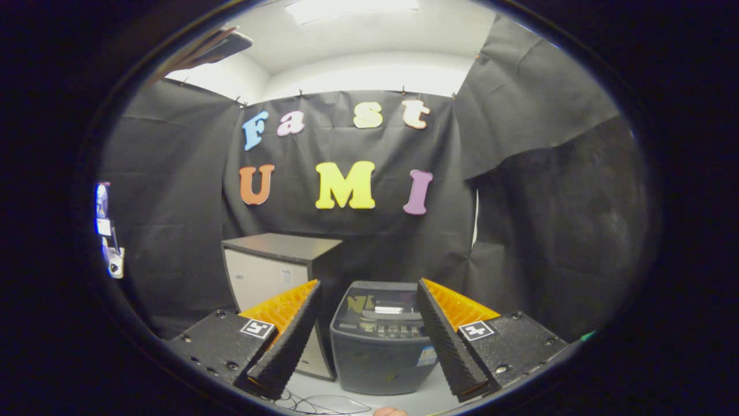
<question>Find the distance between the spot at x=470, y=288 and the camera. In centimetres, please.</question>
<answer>roughly 85.0 centimetres</answer>
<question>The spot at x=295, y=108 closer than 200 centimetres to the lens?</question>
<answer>yes</answer>
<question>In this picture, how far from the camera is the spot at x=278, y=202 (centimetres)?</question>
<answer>roughly 108.0 centimetres</answer>
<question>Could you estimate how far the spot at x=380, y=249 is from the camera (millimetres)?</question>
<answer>roughly 1101 millimetres</answer>
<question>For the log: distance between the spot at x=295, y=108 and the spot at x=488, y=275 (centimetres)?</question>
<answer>roughly 173.2 centimetres</answer>
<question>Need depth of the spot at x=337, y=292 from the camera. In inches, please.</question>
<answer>roughly 27.0 inches</answer>
